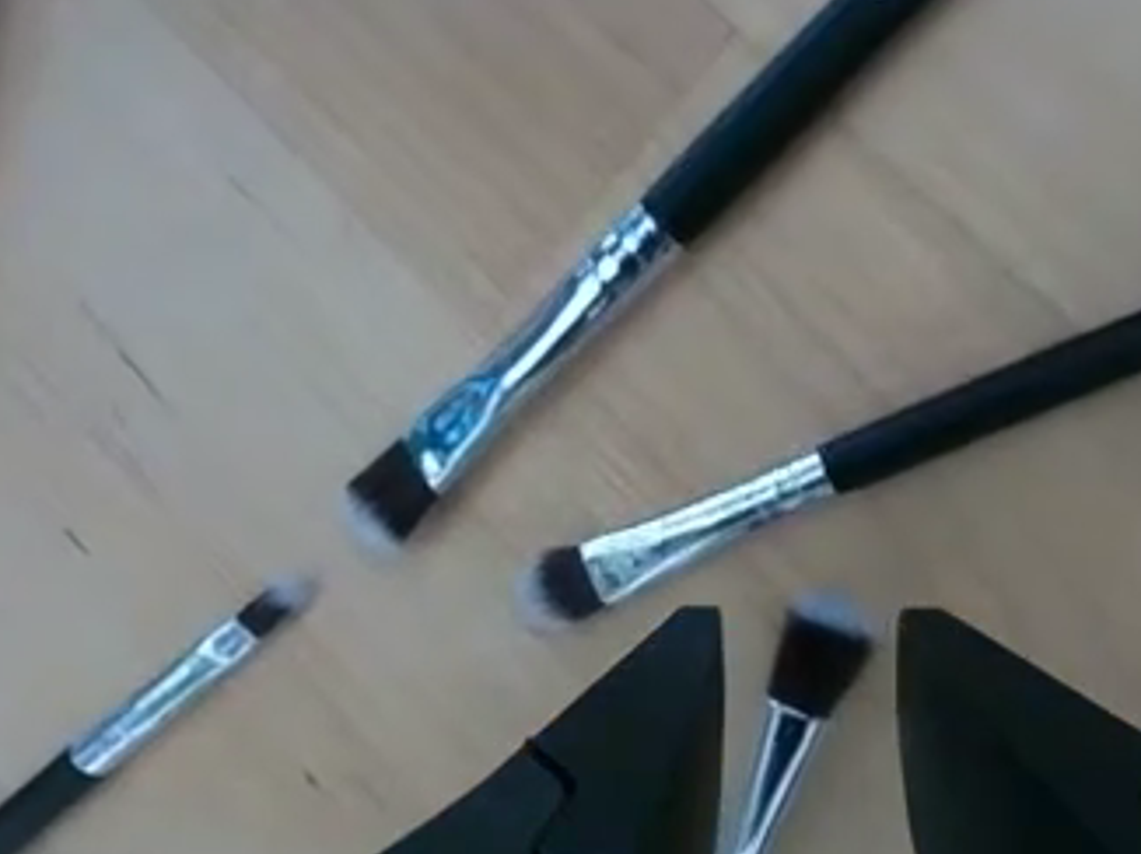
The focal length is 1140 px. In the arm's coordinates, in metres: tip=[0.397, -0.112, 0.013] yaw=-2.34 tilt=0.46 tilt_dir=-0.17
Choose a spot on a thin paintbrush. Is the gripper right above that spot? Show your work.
Thin paintbrush: pixel (614, 565)
Where the gripper would land: (834, 635)
Gap right in the picture ≈ -0.027 m
Gap up in the picture ≈ 0.008 m
Picture right, in the arm's axes = (cos(yaw), sin(yaw)) = (cos(-2.34), sin(-2.34)) = (-0.696, -0.718)
Picture up, in the arm's axes = (-sin(yaw), cos(yaw)) = (0.718, -0.696)
Move = gap right * picture right + gap up * picture up = -0.027 * (-0.696, -0.718) + 0.008 * (0.718, -0.696) = (0.025, 0.014) m
Goal = tip + move = (0.397, -0.112) + (0.025, 0.014) = (0.422, -0.098) m
Distance to move = sqrt(0.025^2 + 0.014^2) = 0.029 m
Lined up (within 0.02 m)? 0.029 >= 0.02, so no
